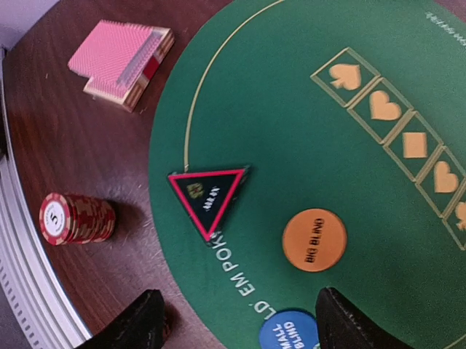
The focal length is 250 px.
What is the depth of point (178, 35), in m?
0.238
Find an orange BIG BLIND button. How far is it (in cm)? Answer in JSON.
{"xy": [314, 235], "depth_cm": 18.0}
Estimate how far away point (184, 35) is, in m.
0.237
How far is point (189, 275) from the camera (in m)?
0.187
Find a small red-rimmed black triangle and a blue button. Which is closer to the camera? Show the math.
Small red-rimmed black triangle: at (206, 194), depth ≈ 18.9 cm
Blue button: at (290, 330), depth ≈ 16.7 cm
Comparison: 16.7 < 18.9
Closer: blue button
